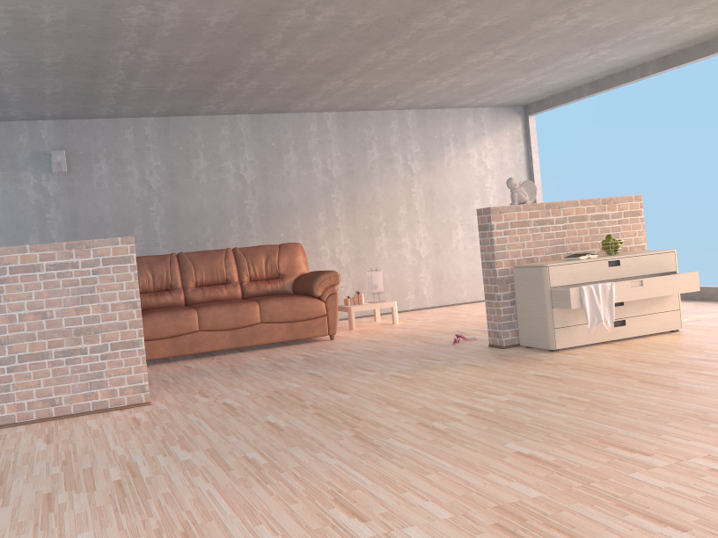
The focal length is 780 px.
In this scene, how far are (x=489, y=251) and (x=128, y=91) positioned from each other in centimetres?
366

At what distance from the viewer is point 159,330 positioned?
673cm

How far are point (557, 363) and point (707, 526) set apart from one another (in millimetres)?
2809

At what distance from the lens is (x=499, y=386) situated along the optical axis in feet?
14.5

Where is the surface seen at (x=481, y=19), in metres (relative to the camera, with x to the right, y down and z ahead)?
(0.92, -1.88, 5.84)

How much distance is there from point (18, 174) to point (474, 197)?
5346mm

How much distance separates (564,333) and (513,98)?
476 cm

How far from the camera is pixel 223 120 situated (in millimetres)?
8729

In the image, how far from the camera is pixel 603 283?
532cm

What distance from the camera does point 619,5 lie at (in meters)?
5.83

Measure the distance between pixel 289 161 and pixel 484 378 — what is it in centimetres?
496

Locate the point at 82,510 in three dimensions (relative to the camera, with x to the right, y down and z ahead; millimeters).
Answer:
(-1011, 882, 2855)

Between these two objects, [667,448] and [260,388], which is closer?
[667,448]

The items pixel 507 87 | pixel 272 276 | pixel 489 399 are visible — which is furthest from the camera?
pixel 507 87

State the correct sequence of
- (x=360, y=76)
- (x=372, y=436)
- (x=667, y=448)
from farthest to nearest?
1. (x=360, y=76)
2. (x=372, y=436)
3. (x=667, y=448)

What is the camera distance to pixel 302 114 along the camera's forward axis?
9065mm

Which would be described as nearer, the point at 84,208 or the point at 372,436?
the point at 372,436

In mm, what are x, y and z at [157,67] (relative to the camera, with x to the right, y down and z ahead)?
(-1640, -1648, 6308)

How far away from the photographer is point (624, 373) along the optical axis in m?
4.47

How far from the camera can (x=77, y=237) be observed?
815 centimetres

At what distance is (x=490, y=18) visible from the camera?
5.84 m

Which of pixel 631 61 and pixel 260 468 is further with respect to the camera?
pixel 631 61

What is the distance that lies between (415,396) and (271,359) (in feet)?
7.66
